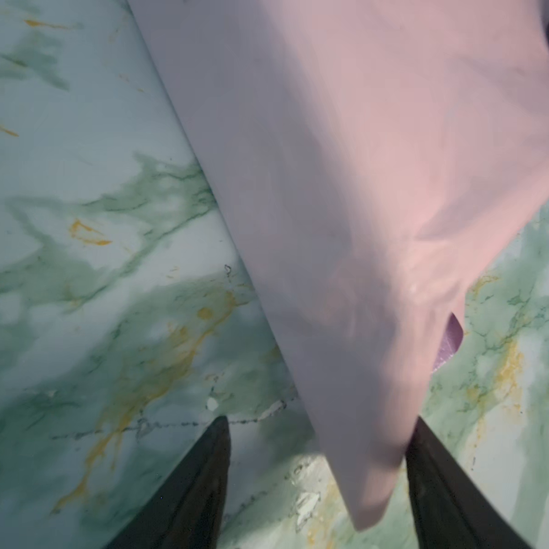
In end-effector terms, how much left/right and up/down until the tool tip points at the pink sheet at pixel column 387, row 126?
Right 14 mm; up 82 mm.

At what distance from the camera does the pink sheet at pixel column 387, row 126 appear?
Approximately 59 mm.

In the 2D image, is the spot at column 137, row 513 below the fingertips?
Yes.

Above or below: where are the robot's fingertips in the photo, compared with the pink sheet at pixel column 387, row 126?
Below.

